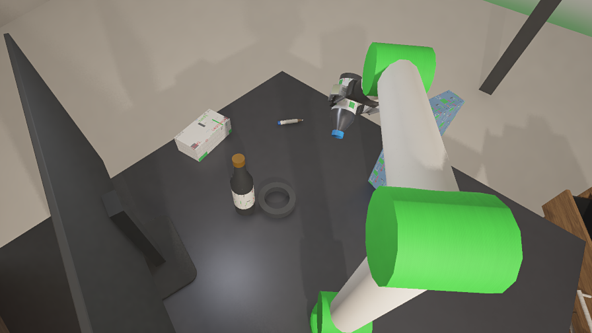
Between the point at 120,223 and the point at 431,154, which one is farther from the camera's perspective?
the point at 120,223

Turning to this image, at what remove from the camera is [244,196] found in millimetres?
767

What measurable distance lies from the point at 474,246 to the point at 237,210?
69.0cm

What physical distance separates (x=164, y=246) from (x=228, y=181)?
0.26 m

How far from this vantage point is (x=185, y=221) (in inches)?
32.58

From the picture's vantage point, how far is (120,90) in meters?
2.27

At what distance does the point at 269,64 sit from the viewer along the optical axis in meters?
2.61

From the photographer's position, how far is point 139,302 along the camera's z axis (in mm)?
434

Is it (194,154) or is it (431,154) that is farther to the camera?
(194,154)

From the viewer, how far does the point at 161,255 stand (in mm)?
721

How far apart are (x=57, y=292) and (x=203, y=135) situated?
1.803ft

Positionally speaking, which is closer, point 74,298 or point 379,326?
point 74,298

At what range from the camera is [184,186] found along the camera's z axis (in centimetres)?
89.7

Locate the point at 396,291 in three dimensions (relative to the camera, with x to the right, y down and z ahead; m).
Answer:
(0.106, 0.132, 0.305)

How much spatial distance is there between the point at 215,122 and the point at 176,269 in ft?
1.59

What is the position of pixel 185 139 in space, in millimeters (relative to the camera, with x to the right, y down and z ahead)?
(-358, -89, 933)

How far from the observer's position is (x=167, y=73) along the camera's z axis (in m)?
2.43
